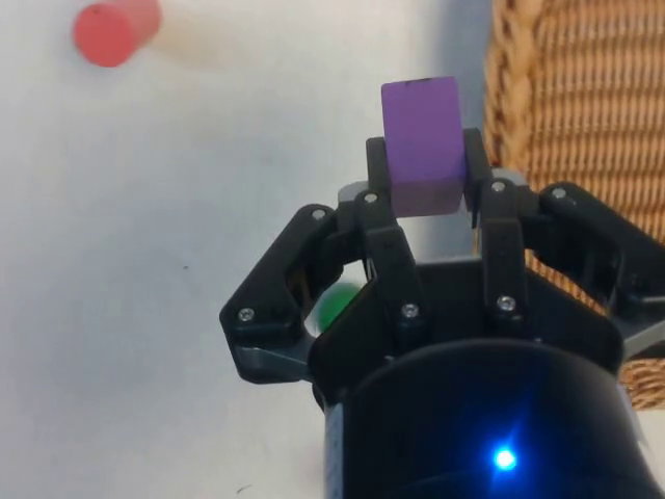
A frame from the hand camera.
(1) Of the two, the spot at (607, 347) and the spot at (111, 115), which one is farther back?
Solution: The spot at (111, 115).
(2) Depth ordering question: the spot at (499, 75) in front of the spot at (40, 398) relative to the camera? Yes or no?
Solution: Yes.
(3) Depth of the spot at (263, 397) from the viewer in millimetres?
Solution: Approximately 491 mm.
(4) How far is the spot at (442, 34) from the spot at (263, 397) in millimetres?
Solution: Approximately 293 mm.
